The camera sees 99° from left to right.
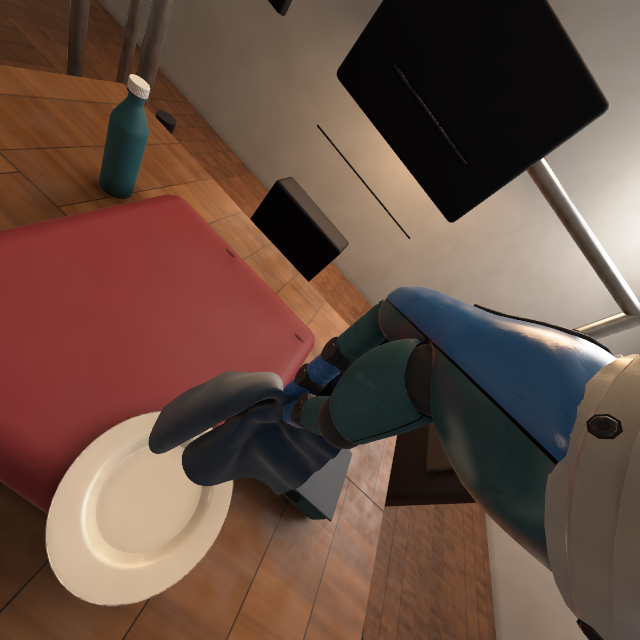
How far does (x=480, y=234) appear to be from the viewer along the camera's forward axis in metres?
1.998

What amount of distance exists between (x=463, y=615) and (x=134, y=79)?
2.702 m

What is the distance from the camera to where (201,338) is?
44.7cm

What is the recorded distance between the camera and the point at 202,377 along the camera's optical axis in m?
0.418

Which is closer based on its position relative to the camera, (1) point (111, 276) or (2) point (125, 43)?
(1) point (111, 276)

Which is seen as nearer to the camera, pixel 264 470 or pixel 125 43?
pixel 264 470

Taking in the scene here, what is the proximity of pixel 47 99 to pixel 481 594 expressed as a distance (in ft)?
10.024

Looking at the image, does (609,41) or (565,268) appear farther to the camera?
(565,268)

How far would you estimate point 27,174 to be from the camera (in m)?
0.462

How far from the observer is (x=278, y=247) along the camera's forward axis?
1.594m

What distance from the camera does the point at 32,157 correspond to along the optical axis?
48.1cm

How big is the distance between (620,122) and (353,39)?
1590 millimetres

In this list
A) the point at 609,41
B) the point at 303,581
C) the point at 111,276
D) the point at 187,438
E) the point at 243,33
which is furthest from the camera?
the point at 243,33

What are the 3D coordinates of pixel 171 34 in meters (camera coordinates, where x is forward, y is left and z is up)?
(2.052, 1.121, 2.155)

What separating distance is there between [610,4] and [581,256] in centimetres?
126.8

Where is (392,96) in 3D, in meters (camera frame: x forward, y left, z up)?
(0.937, -0.250, 0.770)

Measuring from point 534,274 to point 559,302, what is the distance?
300mm

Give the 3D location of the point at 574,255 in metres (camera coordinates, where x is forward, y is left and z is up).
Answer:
(1.858, -1.740, 0.441)

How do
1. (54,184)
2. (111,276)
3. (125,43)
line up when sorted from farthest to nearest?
1. (125,43)
2. (54,184)
3. (111,276)

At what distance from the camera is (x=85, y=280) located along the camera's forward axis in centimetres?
37.7

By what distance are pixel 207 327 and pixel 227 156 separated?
7.654 feet

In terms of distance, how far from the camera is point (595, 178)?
1.624 m

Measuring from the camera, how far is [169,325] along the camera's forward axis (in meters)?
0.423
